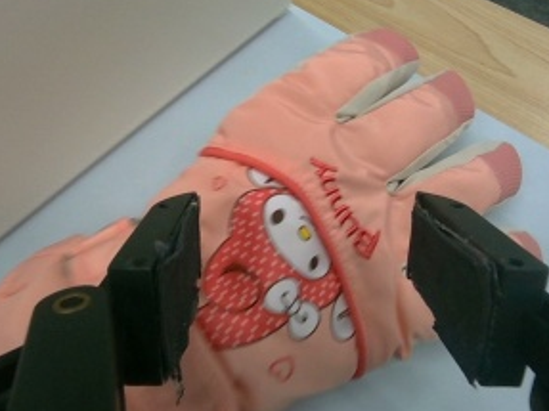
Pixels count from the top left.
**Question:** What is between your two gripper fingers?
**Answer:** a padded pink glove

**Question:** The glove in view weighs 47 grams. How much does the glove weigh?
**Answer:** 47 grams

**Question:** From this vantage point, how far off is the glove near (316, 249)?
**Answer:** ~13.4 cm

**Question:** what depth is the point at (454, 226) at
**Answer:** ~8.5 cm

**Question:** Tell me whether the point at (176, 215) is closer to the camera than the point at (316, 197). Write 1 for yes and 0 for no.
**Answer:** 1

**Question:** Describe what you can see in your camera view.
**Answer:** A peach-pink padded glove with a cartoon bunny in a red hood and the word "Bunny" on it lies on a pale surface, with two black gripper fingers on either side and some wood-grain surface in the top right corner.

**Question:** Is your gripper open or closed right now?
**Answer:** Your gripper is open, with a wide gap between its two black fingers.

